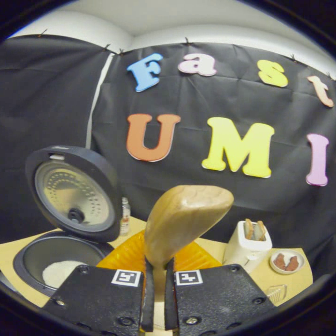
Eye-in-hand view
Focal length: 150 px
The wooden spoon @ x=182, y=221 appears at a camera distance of 7.0 centimeters.
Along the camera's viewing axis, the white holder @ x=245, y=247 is 35.9 centimeters out.
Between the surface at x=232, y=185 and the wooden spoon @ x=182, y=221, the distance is 70.4 centimeters.
